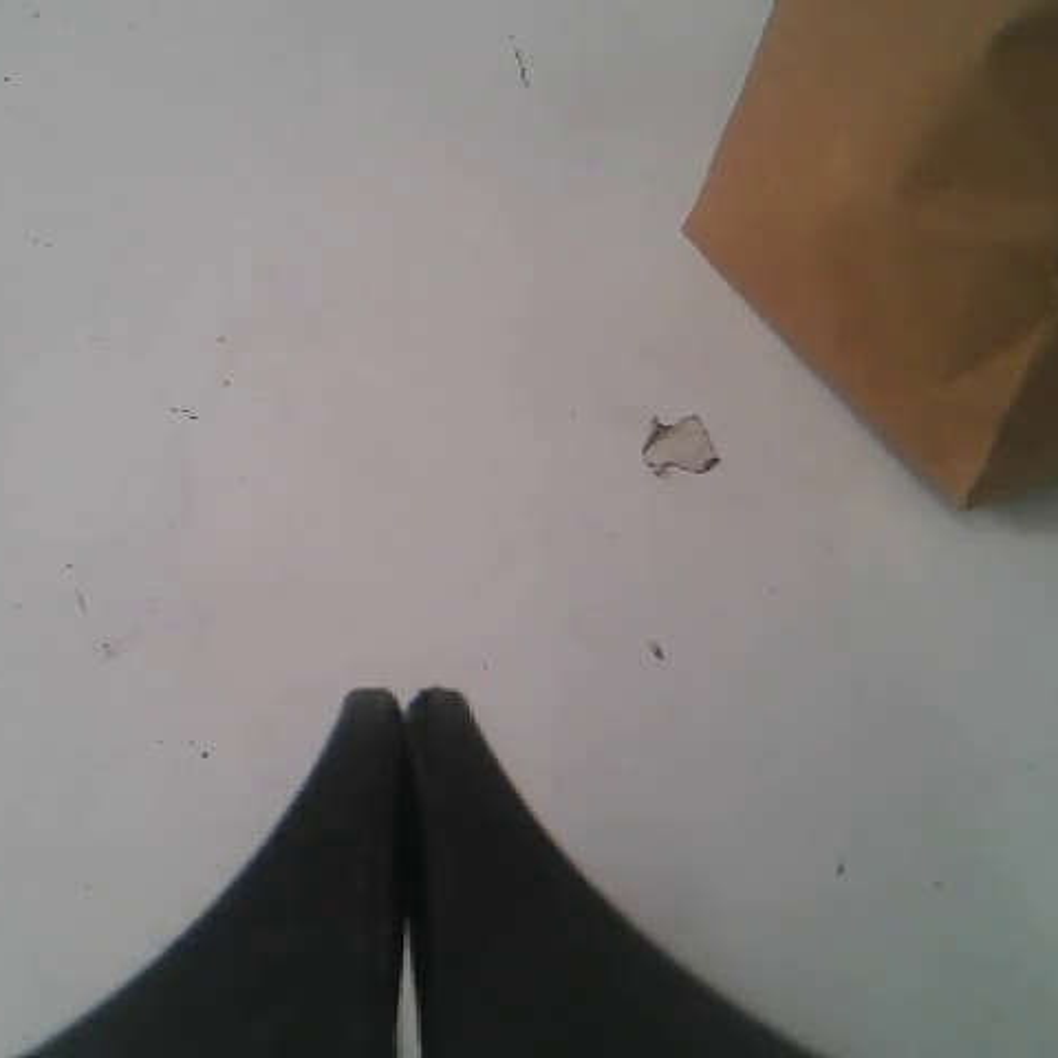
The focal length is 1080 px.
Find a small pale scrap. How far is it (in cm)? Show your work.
Position in the image: (682, 448)
Edges: (641, 448), (712, 443)
Apparent size = sqrt((712 - 641)^2 + (448 - 443)^2) = 71 px
Physical size: about 2.0 cm
Distance = focal length * physical size / apparent size = 1080 * 2.0 / 71 = 30.4 cm
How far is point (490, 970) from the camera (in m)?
0.068
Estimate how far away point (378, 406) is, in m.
0.312
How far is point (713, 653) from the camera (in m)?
0.255
